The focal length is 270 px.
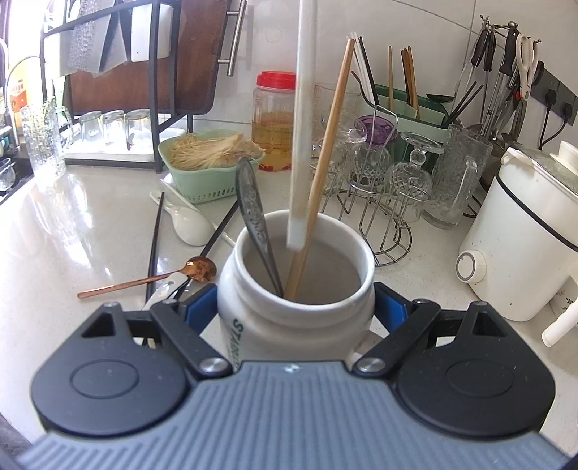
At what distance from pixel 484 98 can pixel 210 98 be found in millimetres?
518

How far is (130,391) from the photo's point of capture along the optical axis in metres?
0.041

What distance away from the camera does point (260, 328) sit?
91mm

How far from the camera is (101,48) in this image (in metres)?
0.287

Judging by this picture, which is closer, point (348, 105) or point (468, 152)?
point (468, 152)

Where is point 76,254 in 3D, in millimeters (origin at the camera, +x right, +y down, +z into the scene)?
(-260, 37, 241)

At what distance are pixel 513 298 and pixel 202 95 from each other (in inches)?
21.87

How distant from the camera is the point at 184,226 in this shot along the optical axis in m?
0.294

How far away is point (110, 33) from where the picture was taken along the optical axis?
275 mm

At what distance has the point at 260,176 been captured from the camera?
44.0 centimetres

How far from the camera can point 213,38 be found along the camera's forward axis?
1.225 ft

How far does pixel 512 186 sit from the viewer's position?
21.8cm

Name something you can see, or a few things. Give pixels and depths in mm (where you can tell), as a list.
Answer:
- white ceramic jar (294, 307): 85 mm
- red-lidded jar (274, 119): 418 mm
- dark metal spoon (253, 210)
- green cutlery holder (408, 109): 395 mm
- white cooker (520, 235): 208 mm
- wooden chopstick (324, 159)

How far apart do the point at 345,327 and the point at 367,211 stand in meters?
0.311

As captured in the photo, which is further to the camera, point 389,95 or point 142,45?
point 389,95

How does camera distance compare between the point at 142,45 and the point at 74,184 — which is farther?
the point at 74,184

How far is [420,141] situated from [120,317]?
0.342 meters

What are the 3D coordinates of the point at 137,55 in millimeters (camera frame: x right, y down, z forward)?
(-242, -259, 301)
